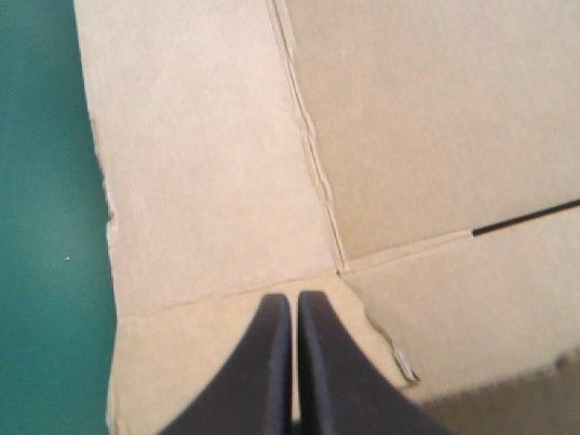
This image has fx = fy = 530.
Prompt: Checking: how far is pixel (518, 318) from my camera right now? No need to be exact. Spell it out.
Response: two hundred twenty-three millimetres

Prompt: how far away is pixel (493, 136) from the camera in this shot
No need to be exact. Spell it out.
Response: two hundred fifty-nine millimetres

Prompt: State how much farther from the camera pixel (405, 64) is than pixel (360, 281). No need to be exact. Spell it out.
Response: forty-five millimetres

Prompt: Is pixel (453, 11) less than 100 millimetres out from the lens? (yes/no)
Response: no

